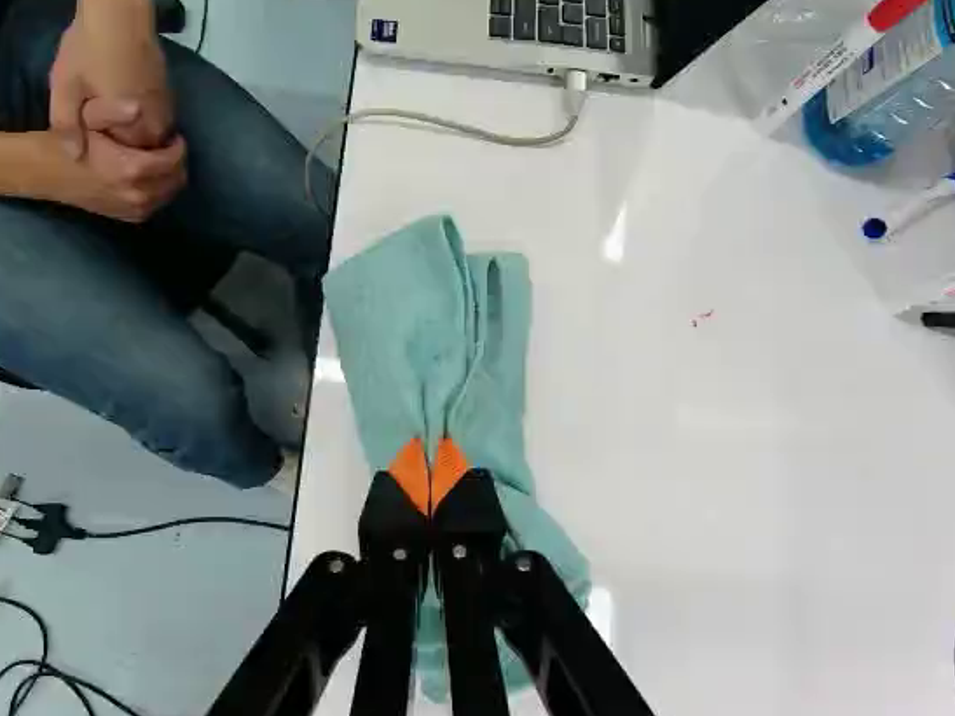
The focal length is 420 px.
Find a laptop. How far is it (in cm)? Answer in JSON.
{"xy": [625, 18], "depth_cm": 31.1}
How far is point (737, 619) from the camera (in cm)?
26.5
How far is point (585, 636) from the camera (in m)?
0.103
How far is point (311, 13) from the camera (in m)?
1.195
